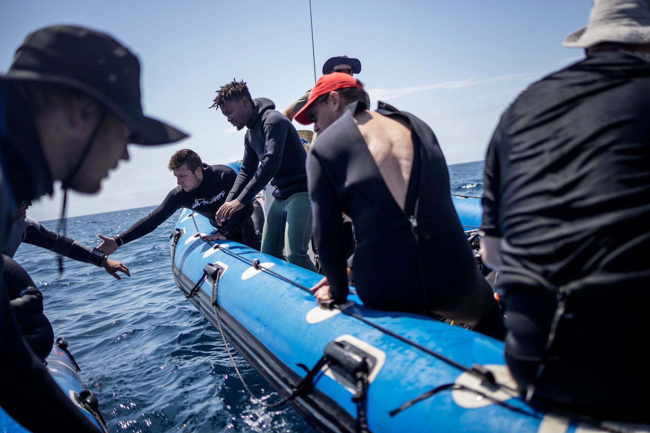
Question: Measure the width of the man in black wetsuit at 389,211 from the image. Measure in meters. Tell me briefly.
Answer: 0.49 meters wide.

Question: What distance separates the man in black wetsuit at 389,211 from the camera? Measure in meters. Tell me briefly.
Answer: Depth: 1.59 meters.

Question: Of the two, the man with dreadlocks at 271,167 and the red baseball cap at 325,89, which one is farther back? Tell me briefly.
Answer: Farther: the man with dreadlocks

